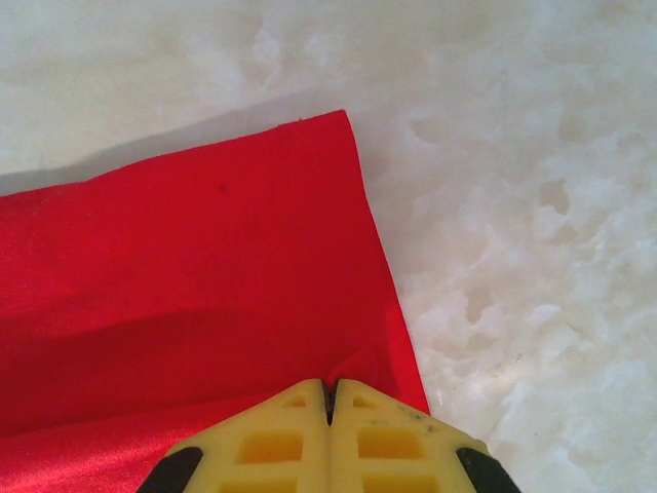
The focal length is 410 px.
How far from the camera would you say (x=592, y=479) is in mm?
168

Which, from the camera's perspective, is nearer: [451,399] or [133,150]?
[133,150]

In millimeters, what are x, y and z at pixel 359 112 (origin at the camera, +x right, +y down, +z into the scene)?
(10, -46, 135)

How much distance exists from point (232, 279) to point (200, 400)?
0.042 m

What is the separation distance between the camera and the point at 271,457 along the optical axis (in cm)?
7.2

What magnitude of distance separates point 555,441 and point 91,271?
18.6 centimetres

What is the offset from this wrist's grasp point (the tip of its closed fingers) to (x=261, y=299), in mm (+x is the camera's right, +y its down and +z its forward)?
(-23, -19, 41)

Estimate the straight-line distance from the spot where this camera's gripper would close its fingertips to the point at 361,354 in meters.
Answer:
0.047

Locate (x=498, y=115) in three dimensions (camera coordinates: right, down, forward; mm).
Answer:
(59, -47, 140)

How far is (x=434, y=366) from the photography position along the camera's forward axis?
0.152 meters

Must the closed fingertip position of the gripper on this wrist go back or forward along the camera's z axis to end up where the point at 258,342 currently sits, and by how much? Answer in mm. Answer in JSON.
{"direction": "forward", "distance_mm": 42}

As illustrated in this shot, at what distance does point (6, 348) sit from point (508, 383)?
0.175 metres

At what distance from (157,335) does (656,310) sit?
0.189 metres

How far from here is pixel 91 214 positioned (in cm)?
12.5

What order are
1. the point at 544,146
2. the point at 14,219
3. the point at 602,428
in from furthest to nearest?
1. the point at 602,428
2. the point at 544,146
3. the point at 14,219

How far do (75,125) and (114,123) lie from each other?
1.2 centimetres

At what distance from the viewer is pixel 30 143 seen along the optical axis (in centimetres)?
12.5

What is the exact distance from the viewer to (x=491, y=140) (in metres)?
0.141

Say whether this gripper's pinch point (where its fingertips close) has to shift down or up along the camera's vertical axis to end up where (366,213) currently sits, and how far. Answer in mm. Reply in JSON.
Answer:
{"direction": "up", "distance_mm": 48}

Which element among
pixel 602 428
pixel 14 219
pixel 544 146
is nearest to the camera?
pixel 14 219

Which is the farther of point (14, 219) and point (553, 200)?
point (553, 200)

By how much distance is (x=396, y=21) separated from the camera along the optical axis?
0.132 meters

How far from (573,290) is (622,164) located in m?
0.050

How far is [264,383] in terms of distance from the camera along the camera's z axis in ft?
0.448

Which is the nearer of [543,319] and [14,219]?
[14,219]

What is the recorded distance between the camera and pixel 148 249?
0.128 m

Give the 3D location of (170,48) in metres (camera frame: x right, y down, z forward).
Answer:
(-0.049, -0.063, 0.125)
